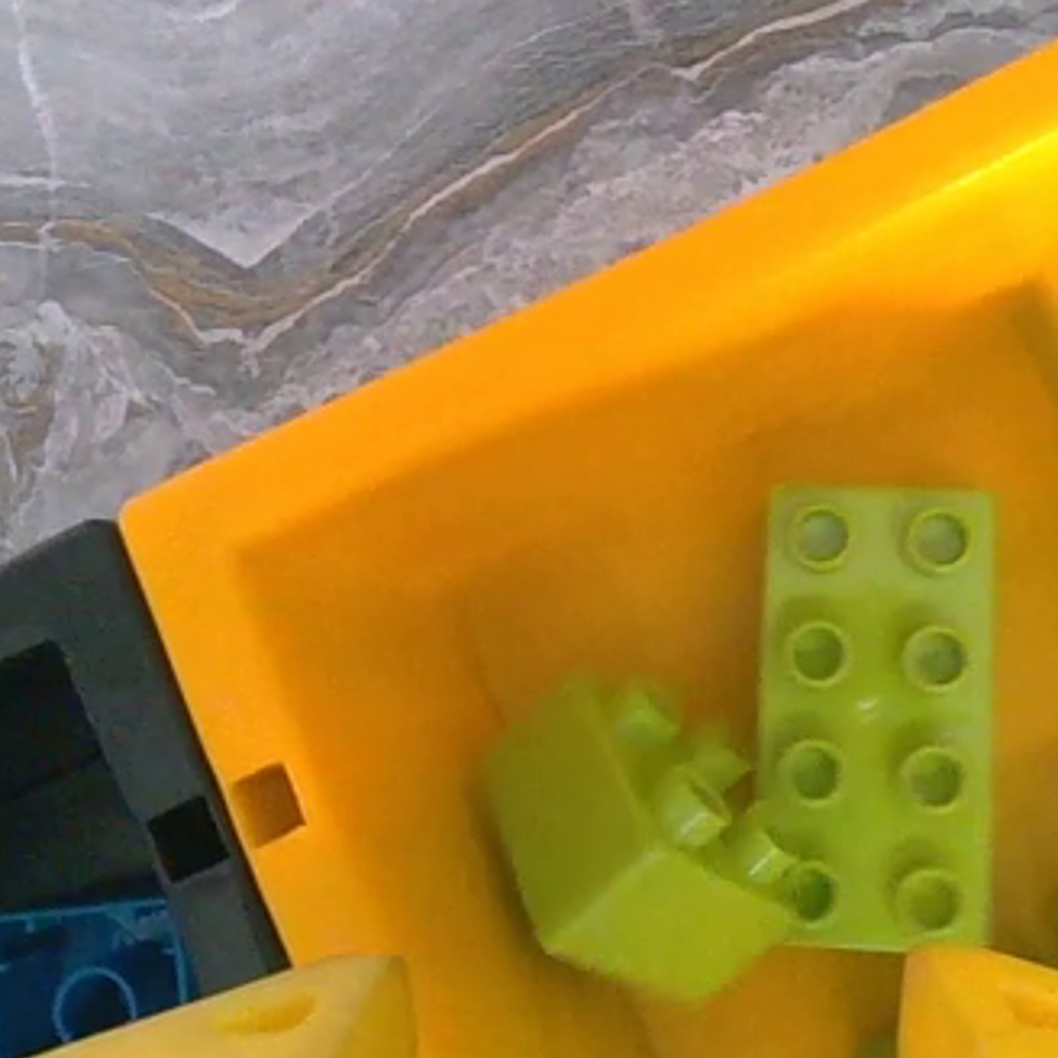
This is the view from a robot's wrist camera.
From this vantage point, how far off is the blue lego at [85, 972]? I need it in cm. 18.5 centimeters
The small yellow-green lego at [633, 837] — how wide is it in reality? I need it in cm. 2.9 centimeters
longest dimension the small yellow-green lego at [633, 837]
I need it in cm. 4.5 centimeters
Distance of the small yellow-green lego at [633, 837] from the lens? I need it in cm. 15.0 centimeters
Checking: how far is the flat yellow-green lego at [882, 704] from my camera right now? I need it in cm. 17.3 centimeters
